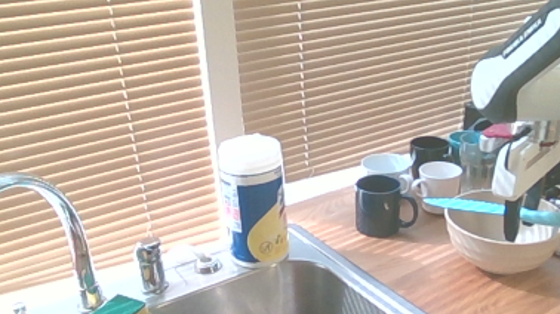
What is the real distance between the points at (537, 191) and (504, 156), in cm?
17.4
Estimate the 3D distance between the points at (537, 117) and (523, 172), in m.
0.120
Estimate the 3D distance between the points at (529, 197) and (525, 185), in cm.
11.6
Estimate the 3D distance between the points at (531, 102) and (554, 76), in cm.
4.2
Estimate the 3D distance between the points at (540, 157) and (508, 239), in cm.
13.7
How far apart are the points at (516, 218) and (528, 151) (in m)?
0.118
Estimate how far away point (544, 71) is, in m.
0.657
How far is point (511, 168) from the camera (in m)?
0.830
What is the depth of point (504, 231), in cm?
92.8
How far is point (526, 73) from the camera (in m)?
0.664
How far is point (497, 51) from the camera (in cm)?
72.4
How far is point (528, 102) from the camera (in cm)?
72.9
